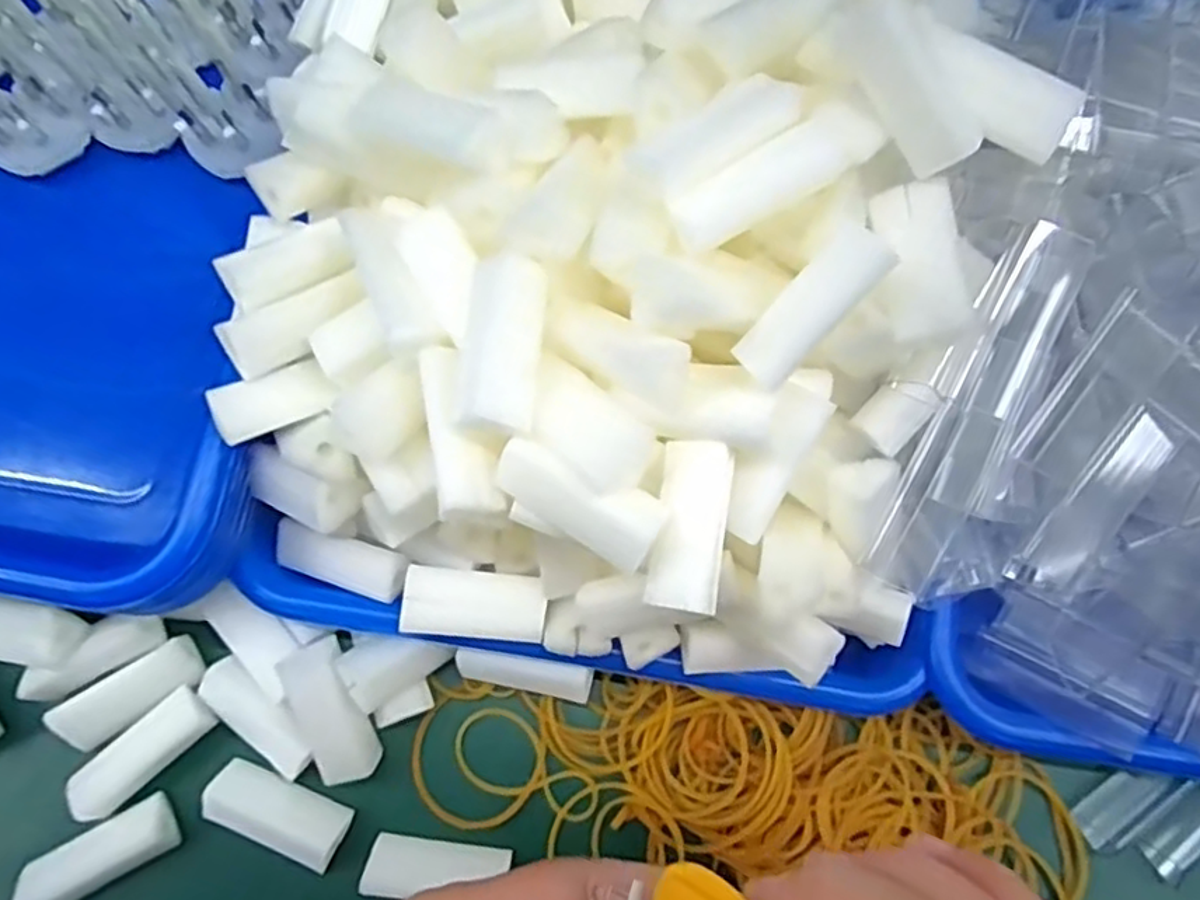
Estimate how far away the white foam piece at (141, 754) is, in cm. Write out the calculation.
Opposite edges: (70, 812), (201, 701)
Physical size ≈ 5.7 cm
Apparent size = √((201 - 70)² + (812 - 701)²) = 172 px
Focal length ≈ 810 px
Distance from the camera = focal length · physical size / apparent size = 810 · 5.7 / 172 = 26.8 cm
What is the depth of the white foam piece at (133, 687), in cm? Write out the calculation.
Opposite edges: (59, 737), (201, 653)
Physical size ≈ 5.6 cm
Apparent size = √((201 - 59)² + (737 - 653)²) = 165 px
Distance from the camera = focal length · physical size / apparent size = 810 · 5.6 / 165 = 27.5 cm
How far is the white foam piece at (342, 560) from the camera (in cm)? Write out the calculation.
Opposite edges: (277, 542), (404, 582)
Physical size ≈ 4.4 cm
Apparent size = √((404 - 277)² + (582 - 542)²) = 133 px
Distance from the camera = focal length · physical size / apparent size = 810 · 4.4 / 133 = 26.8 cm
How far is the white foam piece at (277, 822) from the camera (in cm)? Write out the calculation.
Opposite edges: (210, 781), (340, 843)
Physical size ≈ 4.8 cm
Apparent size = √((340 - 210)² + (843 - 781)²) = 144 px
Distance from the camera = focal length · physical size / apparent size = 810 · 4.8 / 144 = 27.0 cm
